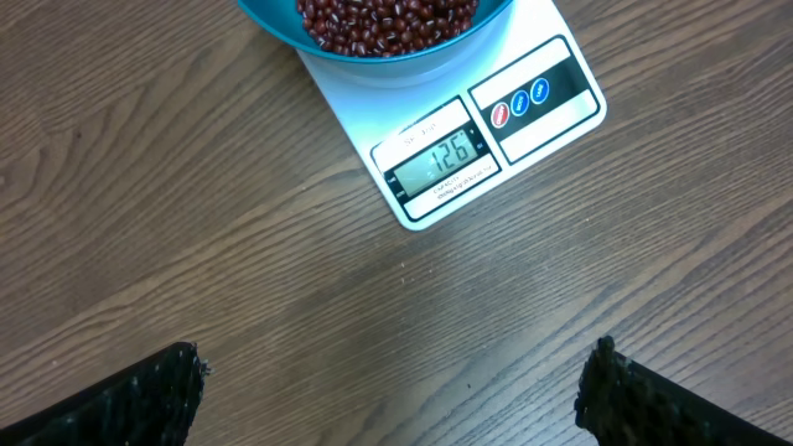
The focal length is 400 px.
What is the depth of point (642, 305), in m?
0.272
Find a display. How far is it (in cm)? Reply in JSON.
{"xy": [441, 160], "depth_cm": 26.0}
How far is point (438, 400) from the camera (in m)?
0.283
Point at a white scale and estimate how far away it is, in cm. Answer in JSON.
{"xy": [450, 125], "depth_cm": 25.6}
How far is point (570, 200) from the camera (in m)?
0.272
